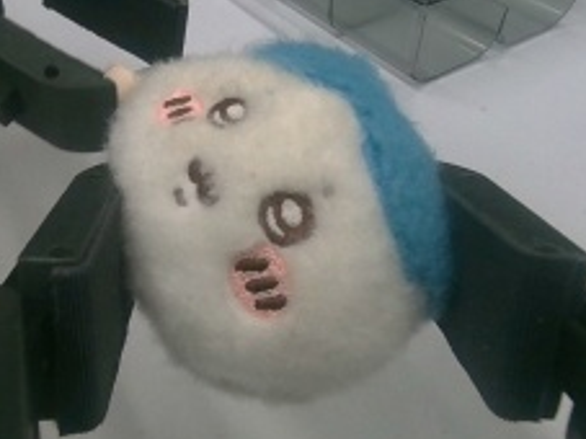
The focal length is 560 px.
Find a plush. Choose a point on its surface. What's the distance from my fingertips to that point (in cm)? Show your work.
Where the fingertips would meet: pixel (258, 197), depth: about 11.2 cm
Plush: pixel (272, 166), depth: about 7.1 cm
Ahead = object depth - fingertip depth = 7.1 - 11.2 = -4.1 cm
Right of the fingertips: about -0.1 cm
Down from the fingertips: about -0.6 cm
Straight-line distance = sqrt(ahead^2 + right^2 + down^2) = sqrt((-4.1)^2 + (-0.1)^2 + (-0.6)^2) = 4.1 cm
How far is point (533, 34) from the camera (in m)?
0.299
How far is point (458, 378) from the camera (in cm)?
16.1
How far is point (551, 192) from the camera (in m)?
0.215
